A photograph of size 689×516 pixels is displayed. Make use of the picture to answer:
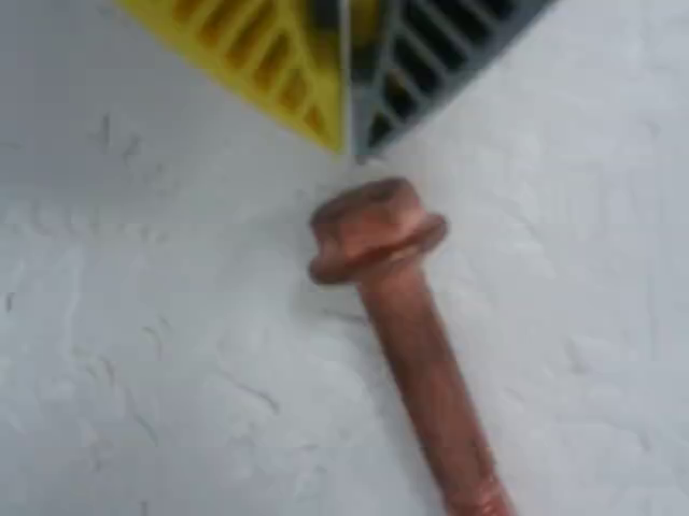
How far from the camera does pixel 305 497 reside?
0.141 metres

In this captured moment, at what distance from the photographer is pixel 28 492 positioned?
0.139 m

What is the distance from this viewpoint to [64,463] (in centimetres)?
14.0

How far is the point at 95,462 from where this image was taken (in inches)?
5.55

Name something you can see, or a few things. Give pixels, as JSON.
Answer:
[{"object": "copper bolt", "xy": [404, 324]}]
